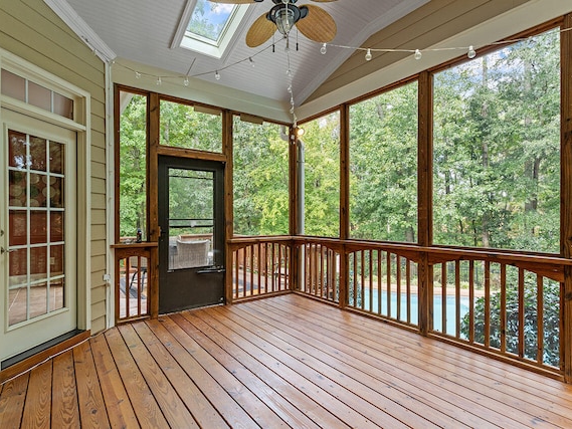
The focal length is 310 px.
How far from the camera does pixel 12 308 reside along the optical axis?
247 centimetres

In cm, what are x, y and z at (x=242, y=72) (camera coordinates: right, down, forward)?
(-57, -188, 411)

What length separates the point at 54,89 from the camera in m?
2.77

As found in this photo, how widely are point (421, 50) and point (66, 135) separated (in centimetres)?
359

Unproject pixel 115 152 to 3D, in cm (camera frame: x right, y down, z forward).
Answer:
(-188, -69, 342)

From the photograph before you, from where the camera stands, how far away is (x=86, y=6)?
287 cm

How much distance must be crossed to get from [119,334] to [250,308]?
5.07ft

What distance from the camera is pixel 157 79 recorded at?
3671 millimetres

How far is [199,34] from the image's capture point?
11.9 feet

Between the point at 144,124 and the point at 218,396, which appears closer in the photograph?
the point at 218,396

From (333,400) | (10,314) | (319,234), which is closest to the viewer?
(333,400)

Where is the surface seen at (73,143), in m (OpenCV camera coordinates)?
(-2.07, -0.70, 3.03)

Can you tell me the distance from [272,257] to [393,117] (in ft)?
8.55

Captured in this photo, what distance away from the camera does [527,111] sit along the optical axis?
8.34ft

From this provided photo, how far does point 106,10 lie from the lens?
9.67ft

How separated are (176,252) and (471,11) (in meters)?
4.02

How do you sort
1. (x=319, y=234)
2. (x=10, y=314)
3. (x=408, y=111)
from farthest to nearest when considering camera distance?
(x=319, y=234) → (x=408, y=111) → (x=10, y=314)

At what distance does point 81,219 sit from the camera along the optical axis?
305 centimetres

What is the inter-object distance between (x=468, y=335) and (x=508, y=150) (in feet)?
5.53

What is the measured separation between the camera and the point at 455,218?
299 centimetres

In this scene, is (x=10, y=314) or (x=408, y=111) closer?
(x=10, y=314)

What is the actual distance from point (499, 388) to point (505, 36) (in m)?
2.77

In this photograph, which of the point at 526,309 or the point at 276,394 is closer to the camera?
the point at 276,394
